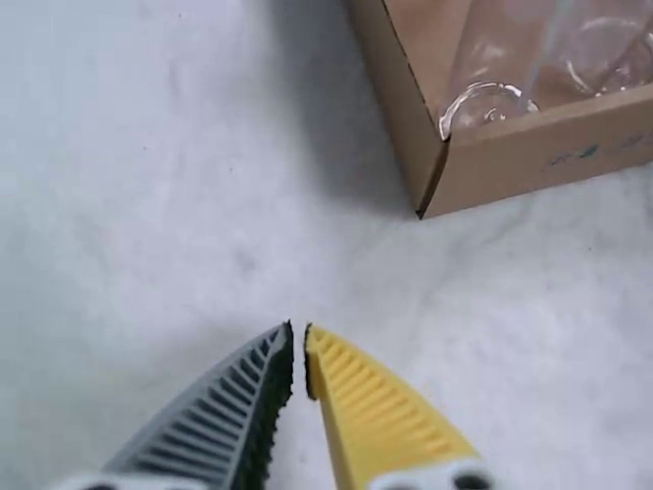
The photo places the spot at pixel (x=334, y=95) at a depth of 200 mm.
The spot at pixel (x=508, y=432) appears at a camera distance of 158 mm.
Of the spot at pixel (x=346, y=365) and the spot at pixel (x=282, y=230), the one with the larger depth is the spot at pixel (x=282, y=230).
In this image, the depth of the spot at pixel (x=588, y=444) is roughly 156 mm.
